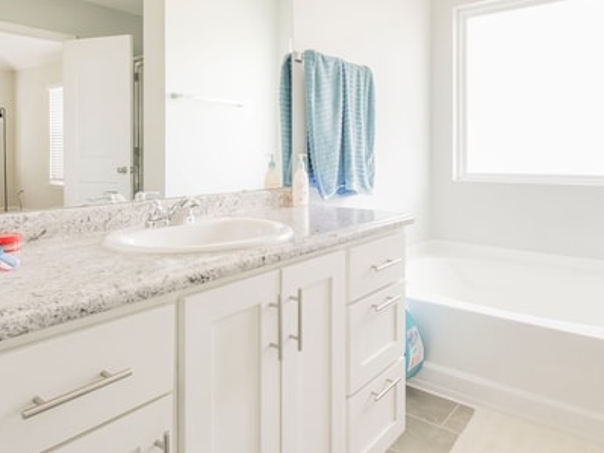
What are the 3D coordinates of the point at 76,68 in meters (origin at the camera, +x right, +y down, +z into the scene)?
(-0.62, -0.44, 1.37)

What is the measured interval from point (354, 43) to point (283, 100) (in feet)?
2.18

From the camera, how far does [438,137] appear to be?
3150 mm

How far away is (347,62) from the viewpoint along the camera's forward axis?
2.29 metres

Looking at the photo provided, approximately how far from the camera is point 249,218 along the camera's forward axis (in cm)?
154

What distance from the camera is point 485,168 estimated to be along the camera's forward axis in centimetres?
304

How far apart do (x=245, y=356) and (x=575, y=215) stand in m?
2.36

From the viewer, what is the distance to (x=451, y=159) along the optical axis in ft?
10.2

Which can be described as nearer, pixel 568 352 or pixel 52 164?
pixel 52 164

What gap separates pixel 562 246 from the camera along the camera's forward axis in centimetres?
269

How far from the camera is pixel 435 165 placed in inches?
126

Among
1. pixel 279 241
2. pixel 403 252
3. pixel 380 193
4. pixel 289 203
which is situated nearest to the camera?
pixel 279 241

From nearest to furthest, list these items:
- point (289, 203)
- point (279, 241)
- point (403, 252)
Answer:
point (279, 241)
point (403, 252)
point (289, 203)

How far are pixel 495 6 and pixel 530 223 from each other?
1395 millimetres

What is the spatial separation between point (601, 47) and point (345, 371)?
8.04 feet

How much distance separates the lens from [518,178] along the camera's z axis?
9.42 feet

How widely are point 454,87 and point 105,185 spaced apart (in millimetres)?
2396

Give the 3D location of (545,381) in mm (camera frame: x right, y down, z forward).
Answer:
(1000, 632, 1876)

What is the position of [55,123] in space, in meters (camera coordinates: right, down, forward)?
(-0.67, -0.28, 1.34)

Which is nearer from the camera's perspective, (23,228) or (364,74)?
(23,228)

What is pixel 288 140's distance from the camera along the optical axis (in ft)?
6.77

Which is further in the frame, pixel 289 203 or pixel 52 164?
pixel 289 203

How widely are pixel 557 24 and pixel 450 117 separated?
818 mm
